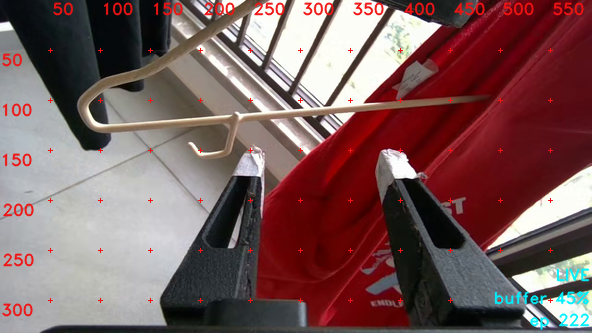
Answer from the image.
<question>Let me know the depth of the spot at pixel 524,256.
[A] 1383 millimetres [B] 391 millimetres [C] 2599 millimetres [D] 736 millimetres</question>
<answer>[D]</answer>
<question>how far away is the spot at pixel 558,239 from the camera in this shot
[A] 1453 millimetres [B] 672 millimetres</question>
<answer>[B]</answer>
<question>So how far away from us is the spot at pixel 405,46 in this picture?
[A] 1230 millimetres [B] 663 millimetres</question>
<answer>[B]</answer>
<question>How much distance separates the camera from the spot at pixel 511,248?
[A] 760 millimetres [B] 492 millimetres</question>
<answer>[A]</answer>
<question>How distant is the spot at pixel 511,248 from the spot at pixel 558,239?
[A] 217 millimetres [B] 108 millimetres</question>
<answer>[B]</answer>
